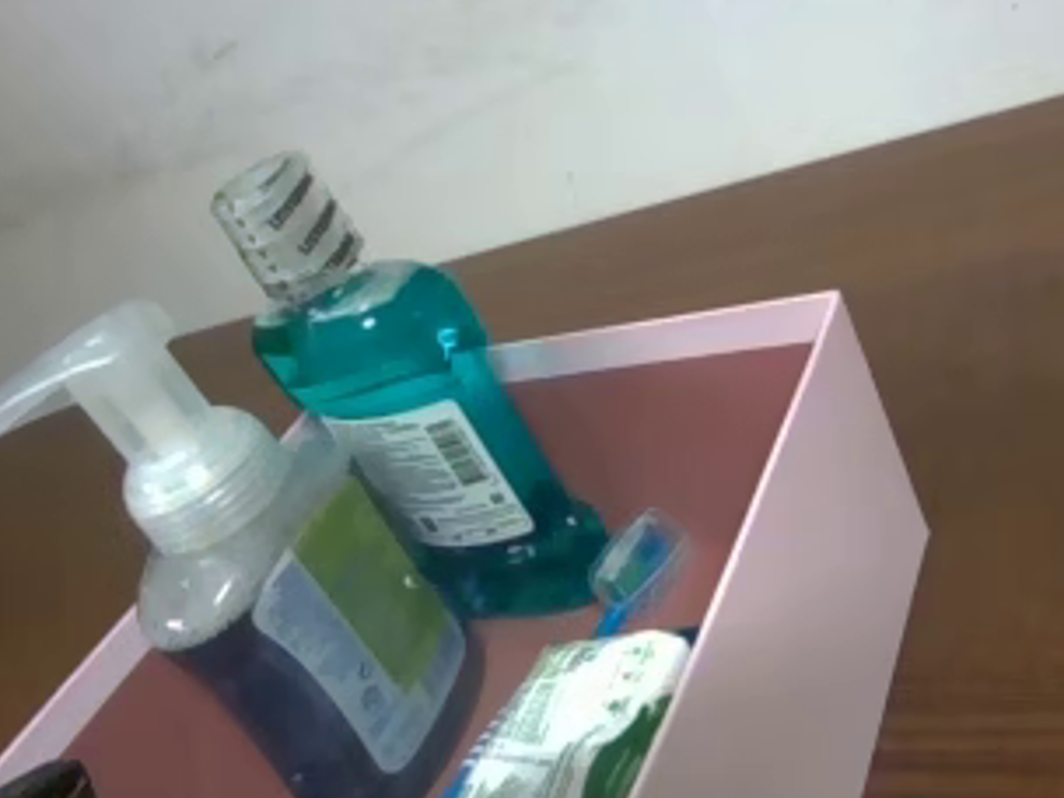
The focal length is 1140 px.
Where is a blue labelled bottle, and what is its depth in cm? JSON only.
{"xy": [369, 327], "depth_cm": 33.3}
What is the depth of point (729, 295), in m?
0.54
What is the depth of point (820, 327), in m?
0.32
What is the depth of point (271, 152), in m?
0.73
